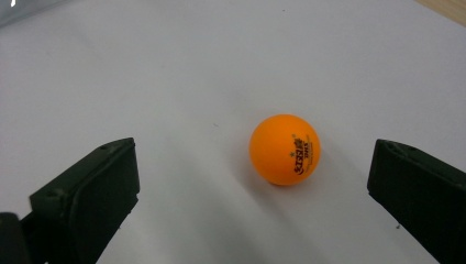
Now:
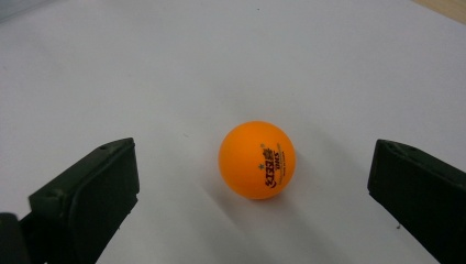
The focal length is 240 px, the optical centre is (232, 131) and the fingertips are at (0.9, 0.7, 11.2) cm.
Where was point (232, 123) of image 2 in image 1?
[261, 116]
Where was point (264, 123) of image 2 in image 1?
[293, 117]
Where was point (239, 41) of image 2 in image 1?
[265, 40]
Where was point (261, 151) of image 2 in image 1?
[292, 140]
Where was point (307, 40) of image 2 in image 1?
[328, 41]
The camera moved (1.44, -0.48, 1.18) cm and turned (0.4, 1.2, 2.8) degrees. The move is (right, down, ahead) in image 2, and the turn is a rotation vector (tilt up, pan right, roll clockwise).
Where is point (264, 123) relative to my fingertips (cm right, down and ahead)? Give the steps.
Match in image 1: (293, 117)
Lens distortion: small
Corrected for the turn = (293, 117) rotated by (-0.4, -1.2, -2.8) degrees = (287, 116)
Parallax in x = 287 - 264 = 23 px
Pixels from centre = 287 - 232 = 55 px
Depth = (focal length * move right - pixels from centre * move ahead) / parallax = (240 * 1.44 - 55 * 1.18) / 23 = (345.6 - 64.9) / 23 = 280.7 / 23 = 12.2 cm
Right of the camera = (x - centre x) * depth / focal length = (264 - 232) * 12.2 / 240 = 1.6 cm
Down from the camera = (y - centre y) * depth / focal length = (123 - 131) * 12.2 / 240 = -0.4 cm
Offset = (right, down, depth) - fingertips = (1.6, -0.4, 12.2) - (0.9, 0.7, 11.2) = (0.7, -1.1, 1.0) cm
Is that point where the fingertips would close? maybe
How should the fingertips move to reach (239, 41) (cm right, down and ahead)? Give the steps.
Match in image 1: (265, 40)
Lens distortion: small
Corrected for the turn = (265, 40) rotated by (-0.4, -1.2, -2.8) degrees = (255, 41)
Parallax in x = 255 - 239 = 16 px
Pixels from centre = 255 - 232 = 23 px
Depth = (focal length * move right - pixels from centre * move ahead) / parallax = (240 * 1.44 - 23 * 1.18) / 16 = (345.6 - 27.14) / 16 = 318.46 / 16 = 19.9 cm
Right of the camera = (x - centre x) * depth / focal length = (239 - 232) * 19.9 / 240 = 0.6 cm
Down from the camera = (y - centre y) * depth / focal length = (41 - 131) * 19.9 / 240 = -7.5 cm
Offset = (right, down, depth) - fingertips = (0.6, -7.5, 19.9) - (0.9, 0.7, 11.2) = (-0.3, -8.2, 8.7) cm
Is that point where the fingertips would close? no
